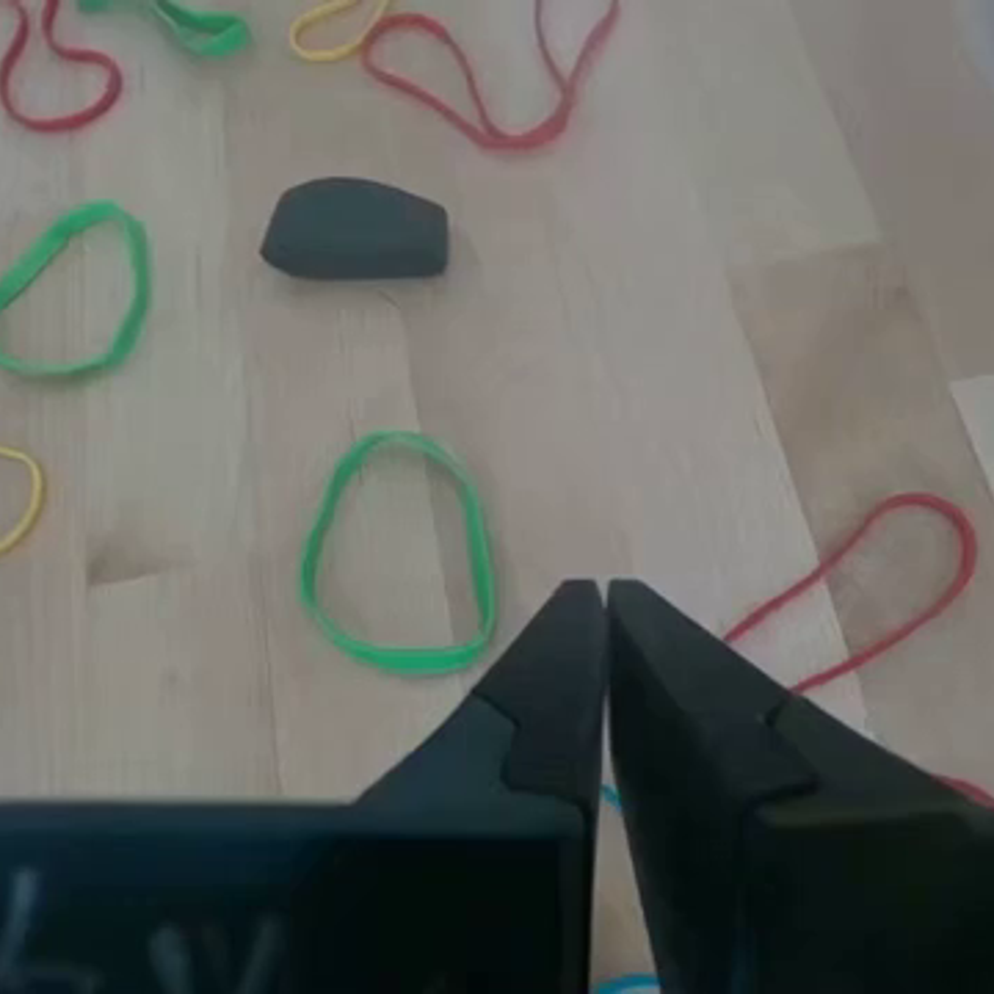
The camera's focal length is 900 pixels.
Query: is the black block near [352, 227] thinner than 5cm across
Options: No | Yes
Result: Yes
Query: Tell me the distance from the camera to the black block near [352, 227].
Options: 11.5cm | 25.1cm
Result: 25.1cm
